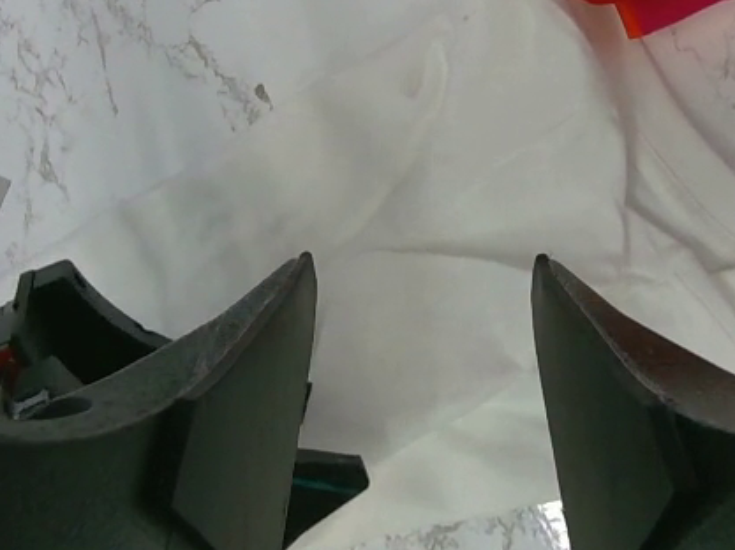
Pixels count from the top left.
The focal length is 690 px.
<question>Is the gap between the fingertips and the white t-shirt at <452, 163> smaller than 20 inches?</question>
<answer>Yes.</answer>
